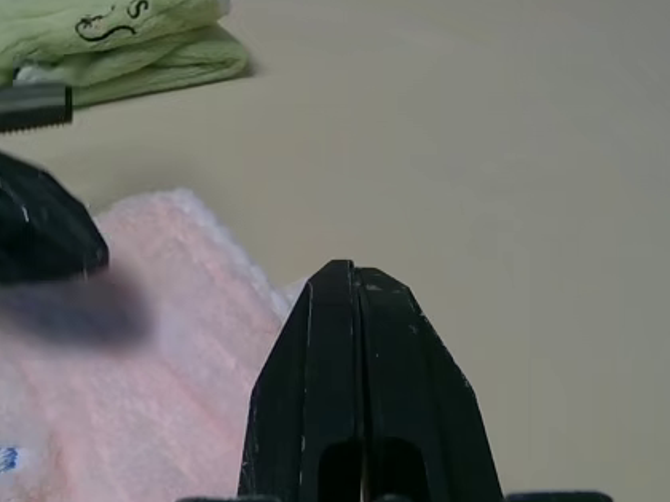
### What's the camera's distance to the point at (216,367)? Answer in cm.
20

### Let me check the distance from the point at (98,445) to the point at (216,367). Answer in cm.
4

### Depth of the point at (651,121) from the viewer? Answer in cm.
38

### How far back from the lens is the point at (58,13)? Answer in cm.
38

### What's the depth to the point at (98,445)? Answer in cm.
18

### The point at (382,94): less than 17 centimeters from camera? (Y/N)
N

